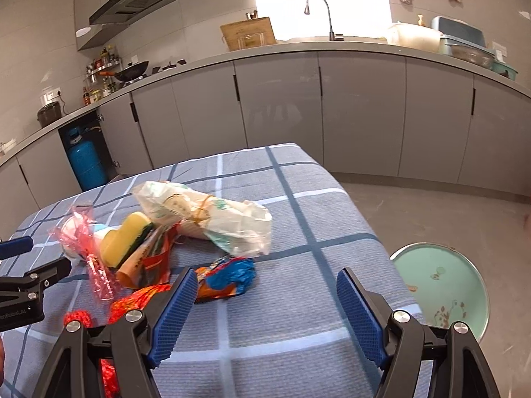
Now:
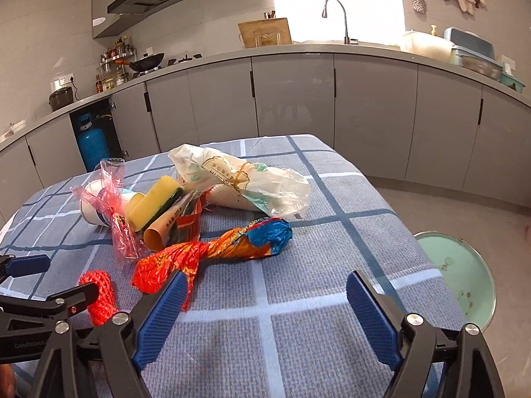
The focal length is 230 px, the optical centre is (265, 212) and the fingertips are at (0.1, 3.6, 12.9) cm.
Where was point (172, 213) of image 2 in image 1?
[140, 253]
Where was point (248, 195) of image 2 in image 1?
[209, 234]
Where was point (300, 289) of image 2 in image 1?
[261, 332]
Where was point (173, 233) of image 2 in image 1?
[144, 271]
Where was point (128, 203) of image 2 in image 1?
[101, 241]
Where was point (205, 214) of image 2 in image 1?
[176, 247]
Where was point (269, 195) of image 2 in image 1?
[230, 235]
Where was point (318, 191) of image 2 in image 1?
[291, 215]
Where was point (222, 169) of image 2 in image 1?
[183, 207]
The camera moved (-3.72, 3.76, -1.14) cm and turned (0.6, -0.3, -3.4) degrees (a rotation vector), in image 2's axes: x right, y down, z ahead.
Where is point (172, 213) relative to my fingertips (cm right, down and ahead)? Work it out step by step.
Same point in image 1: (140, 253)
Lens distortion: too large to triangulate
Depth by eye ~ 22.9 cm
Right of the camera ~ -9.9 cm
Down from the camera ~ 0.1 cm
Offset = (right, down, depth) - fingertips = (-9.9, 0.1, 22.9) - (0.1, 3.6, 12.9) = (-10.0, -3.5, 10.0) cm
Between the fingers? no
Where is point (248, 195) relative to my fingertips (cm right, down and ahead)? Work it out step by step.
Same point in image 1: (209, 234)
Lens distortion: small
Without the rotation = (209, 234) rotated by (-0.6, 0.3, 3.4) degrees = (209, 233)
Parallax in x = 209 - 248 = -39 px
Pixels from centre = 209 - 265 = -56 px
Depth = (focal length * move right - pixels from centre * move ahead) / parallax = (230 * (-3.72) - (-56) * (-1.14)) / (-39) = (-855.6 - 63.84) / (-39) = -919.44 / (-39) = 23.6 cm
Right of the camera = (x - centre x) * depth / focal length = (248 - 265) * 23.6 / 230 = -1.7 cm
Down from the camera = (y - centre y) * depth / focal length = (195 - 212) * 23.6 / 230 = -1.7 cm
Offset = (right, down, depth) - fingertips = (-1.7, -1.7, 23.6) - (0.1, 3.6, 12.9) = (-1.8, -5.3, 10.7) cm
Between the fingers? no
